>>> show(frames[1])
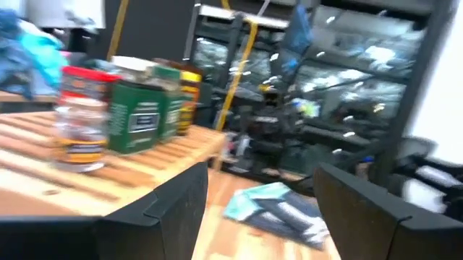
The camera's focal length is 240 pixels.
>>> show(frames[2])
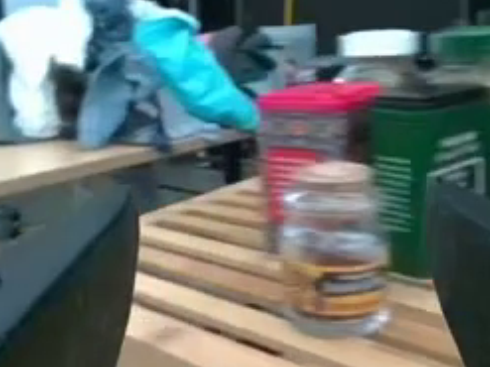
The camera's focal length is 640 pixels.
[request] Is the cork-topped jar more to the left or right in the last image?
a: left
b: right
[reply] b
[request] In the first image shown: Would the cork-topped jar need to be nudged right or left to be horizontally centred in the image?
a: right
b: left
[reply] a
